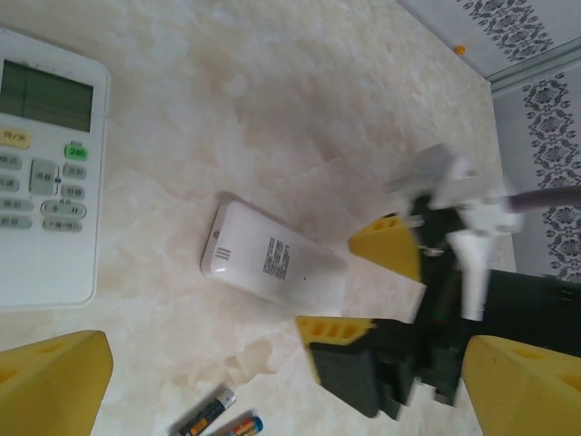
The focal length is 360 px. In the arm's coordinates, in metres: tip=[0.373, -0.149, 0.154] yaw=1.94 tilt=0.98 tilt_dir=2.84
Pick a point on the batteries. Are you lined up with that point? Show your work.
Batteries: at (207, 411)
Going straight down, the gripper lands at: (113, 330)
Offset right in the picture: about 0.058 m
Offset up in the picture: about -0.048 m
Picture right, in the arm's axes = (cos(yaw), sin(yaw)) = (cos(1.94), sin(1.94)) = (-0.361, 0.933)
Picture up, in the arm's axes = (-sin(yaw), cos(yaw)) = (-0.933, -0.361)
Move = offset right * picture right + offset up * picture up = 0.058 * (-0.361, 0.933) + (-0.048) * (-0.933, -0.361) = (0.024, 0.071) m
Target = tip + move = (0.373, -0.149) + (0.024, 0.071) = (0.397, -0.078) m
Length of the move = sqrt(0.024^2 + 0.071^2) = 0.075 m
Lined up (within 0.02 m)? 0.075 >= 0.02, so no
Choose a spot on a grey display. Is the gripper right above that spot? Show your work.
Grey display: at (45, 182)
Going straight down, the gripper lands at: (113, 330)
Offset right in the picture: about -0.044 m
Offset up in the picture: about 0.070 m
Picture right, in the arm's axes = (cos(yaw), sin(yaw)) = (cos(1.94), sin(1.94)) = (-0.361, 0.933)
Picture up, in the arm's axes = (-sin(yaw), cos(yaw)) = (-0.933, -0.361)
Move = offset right * picture right + offset up * picture up = -0.044 * (-0.361, 0.933) + 0.070 * (-0.933, -0.361) = (-0.049, -0.066) m
Target = tip + move = (0.373, -0.149) + (-0.049, -0.066) = (0.324, -0.215) m
Length of the move = sqrt((-0.049)^2 + (-0.066)^2) = 0.082 m
Lined up (within 0.02 m)? 0.082 >= 0.02, so no
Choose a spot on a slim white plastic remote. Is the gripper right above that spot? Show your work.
Slim white plastic remote: at (272, 266)
Going straight down, the gripper lands at: (113, 330)
Offset right in the picture: about 0.097 m
Offset up in the picture: about 0.042 m
Picture right, in the arm's axes = (cos(yaw), sin(yaw)) = (cos(1.94), sin(1.94)) = (-0.361, 0.933)
Picture up, in the arm's axes = (-sin(yaw), cos(yaw)) = (-0.933, -0.361)
Move = offset right * picture right + offset up * picture up = 0.097 * (-0.361, 0.933) + 0.042 * (-0.933, -0.361) = (-0.074, 0.075) m
Target = tip + move = (0.373, -0.149) + (-0.074, 0.075) = (0.299, -0.074) m
Length of the move = sqrt((-0.074)^2 + 0.075^2) = 0.105 m
Lined up (within 0.02 m)? 0.105 >= 0.02, so no
